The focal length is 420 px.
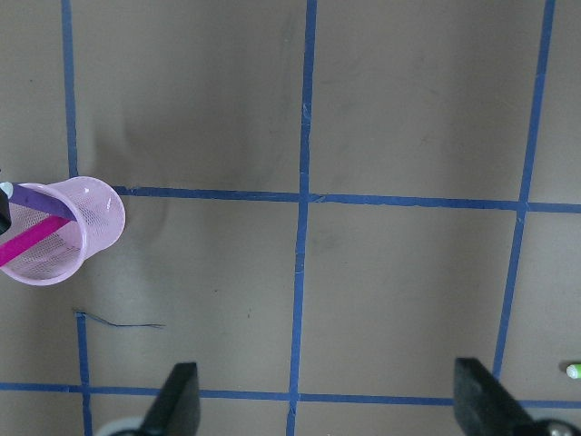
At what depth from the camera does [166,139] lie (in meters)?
0.44

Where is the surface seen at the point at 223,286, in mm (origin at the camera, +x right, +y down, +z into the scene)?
(-77, 77, 476)

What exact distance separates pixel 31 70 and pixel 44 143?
74mm

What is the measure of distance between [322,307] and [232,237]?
0.425ft

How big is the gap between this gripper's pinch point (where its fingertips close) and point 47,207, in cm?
31.0

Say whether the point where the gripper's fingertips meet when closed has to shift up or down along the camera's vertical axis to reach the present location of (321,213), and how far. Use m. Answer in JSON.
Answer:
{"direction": "up", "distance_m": 0.063}

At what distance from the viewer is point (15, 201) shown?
1.120 ft

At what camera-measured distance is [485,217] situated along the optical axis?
0.46 meters

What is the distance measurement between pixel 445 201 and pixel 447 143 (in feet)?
0.20

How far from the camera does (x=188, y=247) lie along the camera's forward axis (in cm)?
46.7

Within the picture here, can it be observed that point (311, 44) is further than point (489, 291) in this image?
No

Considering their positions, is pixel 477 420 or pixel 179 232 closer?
pixel 477 420

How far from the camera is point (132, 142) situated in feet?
1.46

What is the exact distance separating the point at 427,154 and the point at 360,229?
0.11 m

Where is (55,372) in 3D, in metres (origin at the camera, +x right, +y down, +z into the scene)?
(-0.279, 0.183, 0.496)

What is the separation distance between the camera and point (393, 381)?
500 millimetres

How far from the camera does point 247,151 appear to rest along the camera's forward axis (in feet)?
1.47

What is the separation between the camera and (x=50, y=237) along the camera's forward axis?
452 mm

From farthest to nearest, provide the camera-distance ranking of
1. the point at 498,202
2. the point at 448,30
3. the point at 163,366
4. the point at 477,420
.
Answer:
1. the point at 163,366
2. the point at 498,202
3. the point at 448,30
4. the point at 477,420

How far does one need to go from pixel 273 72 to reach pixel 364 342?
1.039 feet

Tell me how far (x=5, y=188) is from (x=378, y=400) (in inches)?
17.45

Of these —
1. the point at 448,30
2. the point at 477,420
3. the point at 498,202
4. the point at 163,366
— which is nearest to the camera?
the point at 477,420

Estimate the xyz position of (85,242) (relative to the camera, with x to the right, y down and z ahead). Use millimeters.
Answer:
(-183, 22, 373)

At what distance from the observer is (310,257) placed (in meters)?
0.47

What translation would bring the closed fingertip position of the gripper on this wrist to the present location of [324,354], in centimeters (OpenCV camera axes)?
(2.6, 10.2, 33.3)

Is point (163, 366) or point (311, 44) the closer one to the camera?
point (311, 44)

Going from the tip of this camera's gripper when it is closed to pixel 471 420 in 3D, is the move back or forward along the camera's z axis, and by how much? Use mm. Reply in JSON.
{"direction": "back", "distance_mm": 29}
